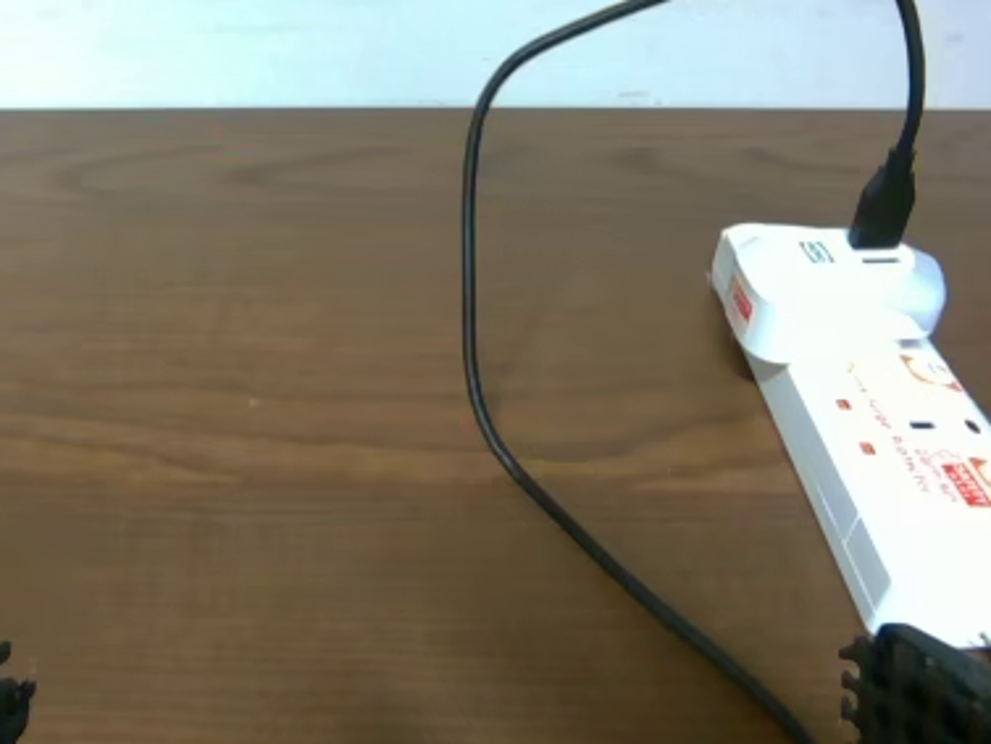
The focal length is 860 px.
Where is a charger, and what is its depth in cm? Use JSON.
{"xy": [963, 563], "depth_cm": 23.4}
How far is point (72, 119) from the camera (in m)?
0.563
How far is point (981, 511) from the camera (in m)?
0.246
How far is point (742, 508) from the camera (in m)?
0.286
